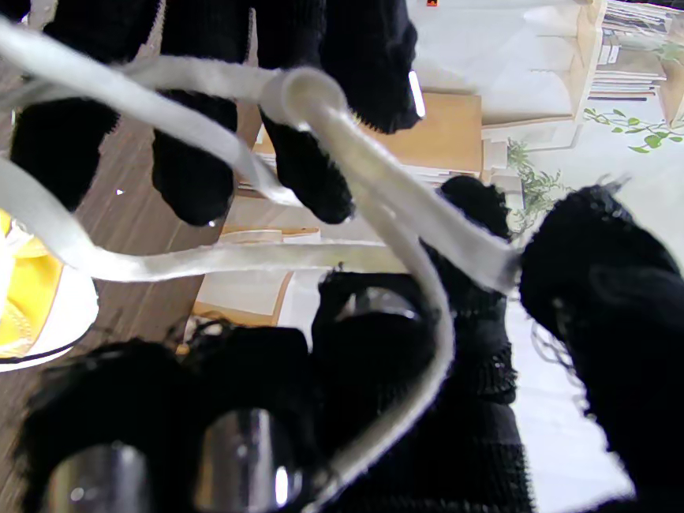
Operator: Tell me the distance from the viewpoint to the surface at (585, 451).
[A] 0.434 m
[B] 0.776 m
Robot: A
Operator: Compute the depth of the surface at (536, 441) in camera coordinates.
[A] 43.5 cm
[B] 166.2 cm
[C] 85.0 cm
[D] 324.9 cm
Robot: A
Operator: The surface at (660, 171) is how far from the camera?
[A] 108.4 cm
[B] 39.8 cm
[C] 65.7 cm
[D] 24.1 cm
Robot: C
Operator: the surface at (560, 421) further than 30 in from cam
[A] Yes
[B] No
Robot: B
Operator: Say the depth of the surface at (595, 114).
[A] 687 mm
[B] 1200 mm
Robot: A
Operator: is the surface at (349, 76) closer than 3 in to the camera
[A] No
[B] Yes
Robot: A
